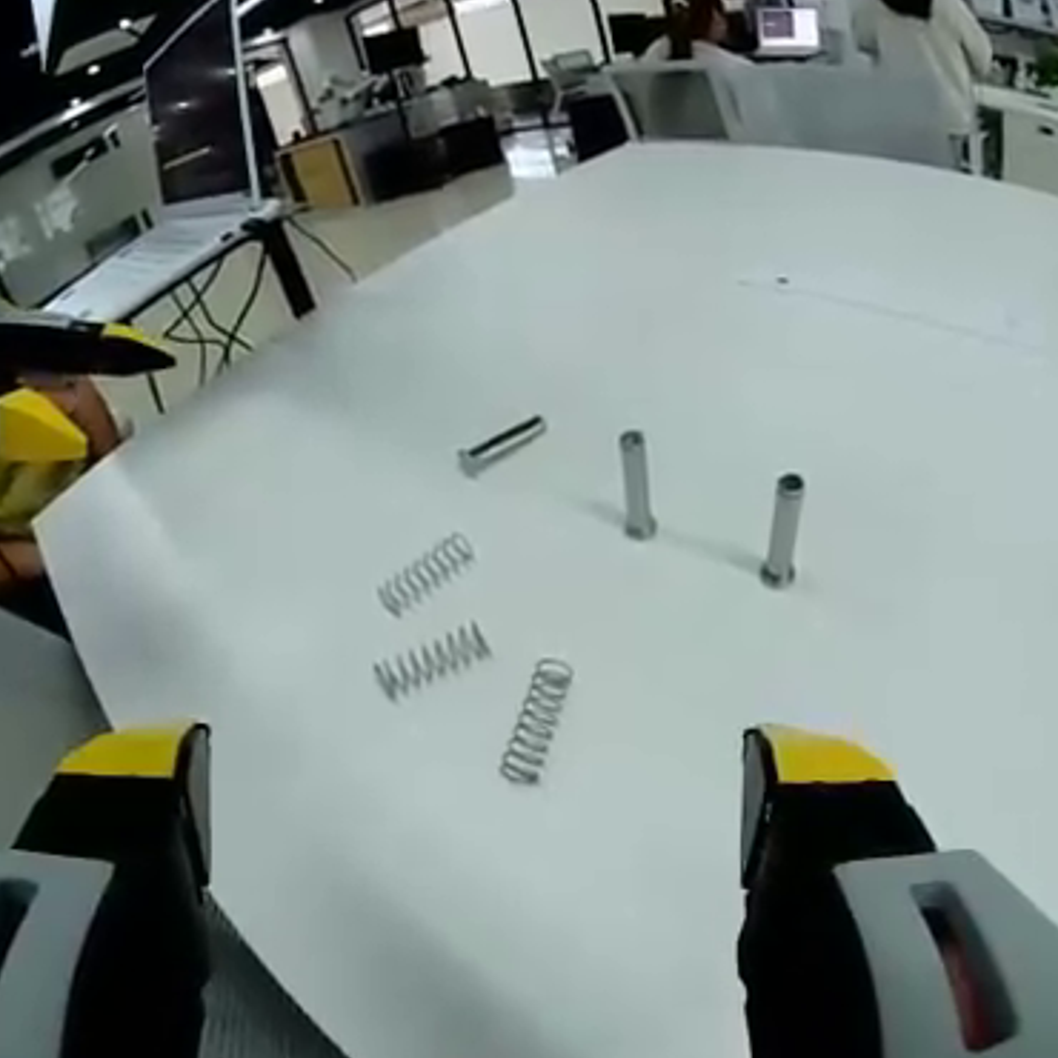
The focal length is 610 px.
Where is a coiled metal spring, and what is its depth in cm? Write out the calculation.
Pixel: (444, 559)
Edge pixels: (384, 605), (467, 544)
Apparent size = √((467 − 384)² + (605 − 544)²) = 103 px
Real size ≈ 5.5 cm
Depth = focal length × real size ÷ apparent size = 610 × 5.5 ÷ 103 = 32.6 cm
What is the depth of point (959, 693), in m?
0.174
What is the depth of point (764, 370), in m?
0.375
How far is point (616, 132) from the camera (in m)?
3.945
